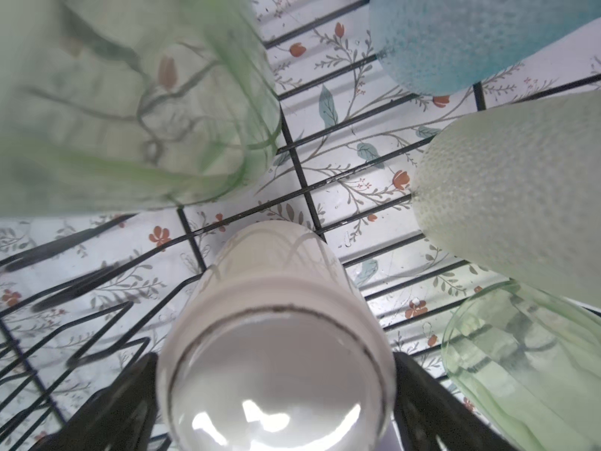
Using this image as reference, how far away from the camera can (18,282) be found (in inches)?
6.84

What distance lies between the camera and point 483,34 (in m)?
0.096

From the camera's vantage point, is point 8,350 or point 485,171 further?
point 8,350

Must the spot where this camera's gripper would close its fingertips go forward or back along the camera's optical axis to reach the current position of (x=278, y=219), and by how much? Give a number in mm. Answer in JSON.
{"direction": "forward", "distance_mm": 84}

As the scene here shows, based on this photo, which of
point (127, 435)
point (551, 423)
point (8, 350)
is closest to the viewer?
point (127, 435)

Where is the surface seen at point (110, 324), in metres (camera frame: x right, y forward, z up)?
(-0.149, 0.186, -0.073)

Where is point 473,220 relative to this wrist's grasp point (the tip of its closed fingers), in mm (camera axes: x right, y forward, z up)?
(84, 22, 52)

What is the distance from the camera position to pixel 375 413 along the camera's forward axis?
0.078m

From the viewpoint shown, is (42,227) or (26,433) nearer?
(42,227)

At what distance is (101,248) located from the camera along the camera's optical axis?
17.3 cm

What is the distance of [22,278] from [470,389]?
0.318 metres

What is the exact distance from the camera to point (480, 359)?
158mm

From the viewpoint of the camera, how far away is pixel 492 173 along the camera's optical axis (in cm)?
10.6

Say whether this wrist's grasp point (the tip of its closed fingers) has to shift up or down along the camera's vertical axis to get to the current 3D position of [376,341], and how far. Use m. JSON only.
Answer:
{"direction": "up", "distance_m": 0.018}

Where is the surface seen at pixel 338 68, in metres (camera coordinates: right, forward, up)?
(0.023, 0.162, 0.093)

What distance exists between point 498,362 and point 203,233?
19.2 cm

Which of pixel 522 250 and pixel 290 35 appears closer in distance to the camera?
pixel 522 250

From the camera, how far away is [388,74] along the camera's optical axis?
0.160m

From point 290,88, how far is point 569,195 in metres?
0.139

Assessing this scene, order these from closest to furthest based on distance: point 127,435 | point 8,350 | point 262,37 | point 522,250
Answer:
1. point 127,435
2. point 522,250
3. point 262,37
4. point 8,350

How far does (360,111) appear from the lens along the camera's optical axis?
168 mm

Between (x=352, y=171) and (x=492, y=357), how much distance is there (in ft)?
0.424

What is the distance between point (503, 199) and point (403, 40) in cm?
8.0

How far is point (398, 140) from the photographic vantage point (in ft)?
0.572

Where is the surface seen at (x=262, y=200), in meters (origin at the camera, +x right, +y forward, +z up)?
(-0.028, 0.175, 0.016)

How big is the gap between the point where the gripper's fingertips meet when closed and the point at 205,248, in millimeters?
110

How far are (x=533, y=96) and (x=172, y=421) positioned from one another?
25.1 cm
